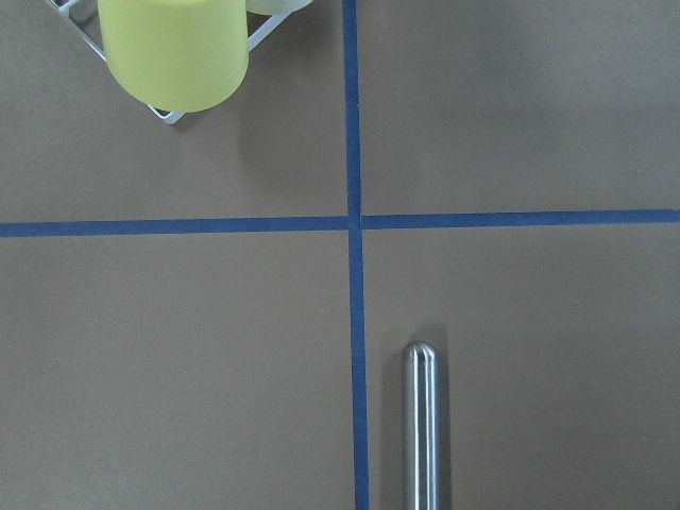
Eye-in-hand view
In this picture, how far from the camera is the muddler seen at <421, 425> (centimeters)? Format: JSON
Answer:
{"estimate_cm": 34.4}
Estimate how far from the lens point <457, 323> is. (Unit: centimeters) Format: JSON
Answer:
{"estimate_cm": 35.4}
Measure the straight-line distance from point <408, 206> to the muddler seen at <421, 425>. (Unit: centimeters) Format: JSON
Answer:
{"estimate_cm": 15.4}
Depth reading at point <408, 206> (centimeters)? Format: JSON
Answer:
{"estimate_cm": 35.4}
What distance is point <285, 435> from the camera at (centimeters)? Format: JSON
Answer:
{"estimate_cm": 34.8}
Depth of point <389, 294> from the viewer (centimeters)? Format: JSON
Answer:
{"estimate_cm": 35.3}
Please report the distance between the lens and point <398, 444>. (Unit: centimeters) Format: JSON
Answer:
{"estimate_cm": 35.0}
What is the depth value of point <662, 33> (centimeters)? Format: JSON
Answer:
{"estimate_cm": 36.3}
